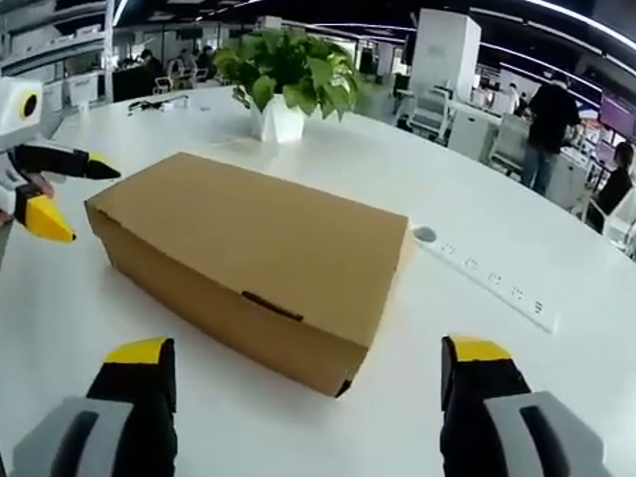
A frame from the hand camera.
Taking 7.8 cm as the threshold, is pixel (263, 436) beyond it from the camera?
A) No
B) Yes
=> B)
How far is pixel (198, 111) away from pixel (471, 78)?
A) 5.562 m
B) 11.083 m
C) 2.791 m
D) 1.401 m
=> A)
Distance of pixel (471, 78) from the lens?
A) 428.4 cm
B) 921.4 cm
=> A)
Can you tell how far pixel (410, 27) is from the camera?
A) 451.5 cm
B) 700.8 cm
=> A)
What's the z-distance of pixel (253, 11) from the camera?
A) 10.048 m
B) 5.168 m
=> B)
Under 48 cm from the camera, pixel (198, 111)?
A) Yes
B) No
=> B)
